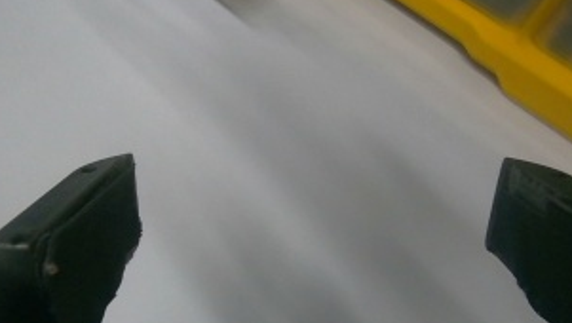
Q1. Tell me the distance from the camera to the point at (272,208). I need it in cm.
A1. 19.3

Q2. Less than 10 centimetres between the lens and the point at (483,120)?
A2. no

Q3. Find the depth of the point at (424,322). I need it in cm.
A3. 17.4

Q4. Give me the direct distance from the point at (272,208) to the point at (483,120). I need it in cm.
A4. 11.9

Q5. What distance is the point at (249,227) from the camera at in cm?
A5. 18.9

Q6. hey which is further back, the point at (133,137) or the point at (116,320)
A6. point at (133,137)

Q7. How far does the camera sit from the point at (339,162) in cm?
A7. 20.4

